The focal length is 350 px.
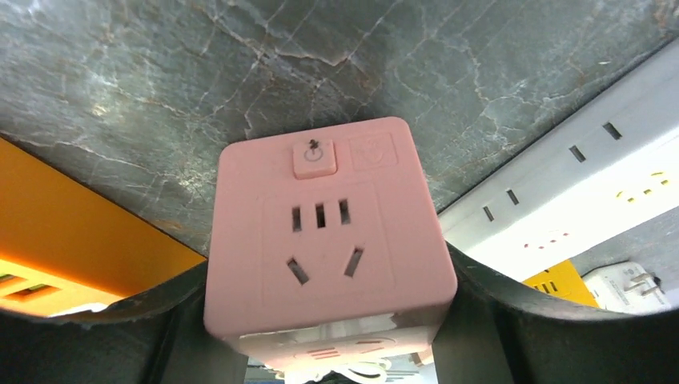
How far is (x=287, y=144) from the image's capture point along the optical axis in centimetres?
10.5

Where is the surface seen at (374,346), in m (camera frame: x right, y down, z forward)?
(0.009, 0.048, 0.109)

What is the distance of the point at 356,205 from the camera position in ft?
0.308

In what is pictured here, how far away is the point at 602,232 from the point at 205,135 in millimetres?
185

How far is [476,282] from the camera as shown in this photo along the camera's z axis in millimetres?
89

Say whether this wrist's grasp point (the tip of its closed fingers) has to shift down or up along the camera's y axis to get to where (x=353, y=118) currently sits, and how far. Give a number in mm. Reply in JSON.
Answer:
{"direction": "up", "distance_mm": 43}

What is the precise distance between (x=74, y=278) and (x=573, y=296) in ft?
0.964

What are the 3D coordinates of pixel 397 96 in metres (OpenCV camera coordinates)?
(0.017, -0.031, 0.109)

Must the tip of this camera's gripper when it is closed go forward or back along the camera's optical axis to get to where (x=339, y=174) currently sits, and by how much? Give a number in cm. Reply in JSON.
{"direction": "back", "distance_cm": 5.1}

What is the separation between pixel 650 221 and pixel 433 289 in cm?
29.4

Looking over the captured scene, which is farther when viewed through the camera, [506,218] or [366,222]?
[506,218]

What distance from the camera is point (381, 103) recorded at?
11.0 cm

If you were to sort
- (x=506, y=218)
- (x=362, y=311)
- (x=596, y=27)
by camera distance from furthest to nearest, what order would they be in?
(x=506, y=218) > (x=596, y=27) > (x=362, y=311)

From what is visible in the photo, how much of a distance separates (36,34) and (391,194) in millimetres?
88

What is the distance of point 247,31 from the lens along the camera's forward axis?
0.082 m

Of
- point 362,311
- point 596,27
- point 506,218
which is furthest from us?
point 506,218

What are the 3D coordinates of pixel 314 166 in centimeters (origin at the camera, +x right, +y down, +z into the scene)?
(-0.9, -0.7, 9.7)

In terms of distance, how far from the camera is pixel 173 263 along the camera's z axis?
0.137 m

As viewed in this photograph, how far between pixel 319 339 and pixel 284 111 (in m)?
0.066

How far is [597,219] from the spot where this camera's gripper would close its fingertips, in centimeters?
11.6

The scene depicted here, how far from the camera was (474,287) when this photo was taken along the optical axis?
8.5 centimetres

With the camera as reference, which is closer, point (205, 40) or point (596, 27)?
point (205, 40)

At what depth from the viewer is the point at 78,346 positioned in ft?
0.156

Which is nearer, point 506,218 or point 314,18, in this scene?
point 314,18

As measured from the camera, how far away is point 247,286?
0.279 feet

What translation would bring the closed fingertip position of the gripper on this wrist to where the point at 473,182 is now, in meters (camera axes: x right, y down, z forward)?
(0.063, -0.023, 0.014)

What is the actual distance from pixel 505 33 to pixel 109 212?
13.6 centimetres
